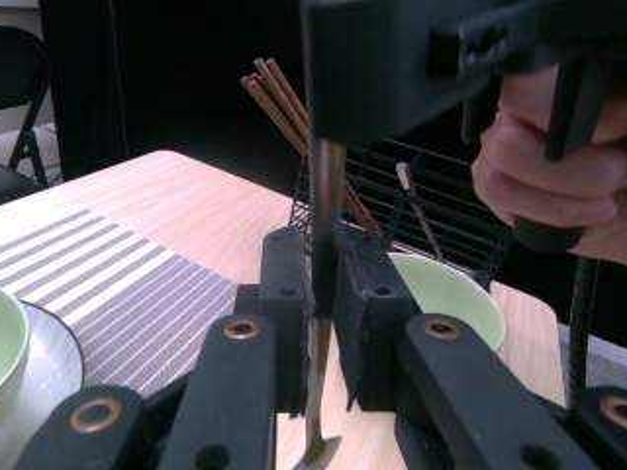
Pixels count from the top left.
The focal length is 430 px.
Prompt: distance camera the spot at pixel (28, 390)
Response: 27 centimetres.

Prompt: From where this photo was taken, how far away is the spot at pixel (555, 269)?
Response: 129 centimetres.

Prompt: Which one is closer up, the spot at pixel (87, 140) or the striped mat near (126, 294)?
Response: The striped mat near (126, 294).

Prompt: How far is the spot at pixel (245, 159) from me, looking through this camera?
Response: 137 centimetres.

